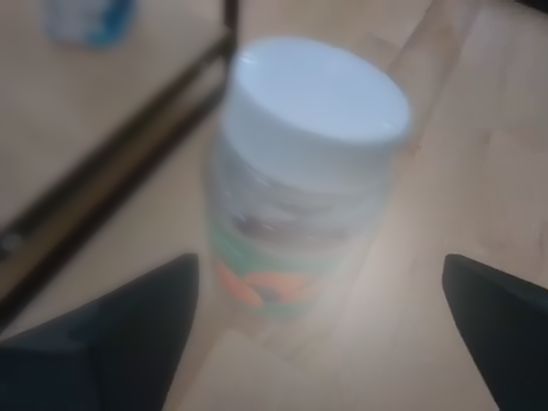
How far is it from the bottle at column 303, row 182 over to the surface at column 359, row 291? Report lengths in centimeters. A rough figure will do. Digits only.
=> 12
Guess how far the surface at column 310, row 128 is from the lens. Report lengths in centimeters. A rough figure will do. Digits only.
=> 9
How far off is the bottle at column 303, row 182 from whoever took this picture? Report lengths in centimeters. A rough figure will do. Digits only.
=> 10
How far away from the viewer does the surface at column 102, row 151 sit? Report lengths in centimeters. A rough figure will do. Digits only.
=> 17
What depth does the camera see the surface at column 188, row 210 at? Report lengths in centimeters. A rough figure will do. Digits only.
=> 21
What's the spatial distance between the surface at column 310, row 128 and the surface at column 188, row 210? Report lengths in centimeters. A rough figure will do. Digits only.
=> 14
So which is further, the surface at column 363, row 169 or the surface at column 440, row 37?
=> surface at column 440, row 37
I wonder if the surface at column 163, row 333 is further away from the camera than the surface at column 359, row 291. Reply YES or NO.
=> NO
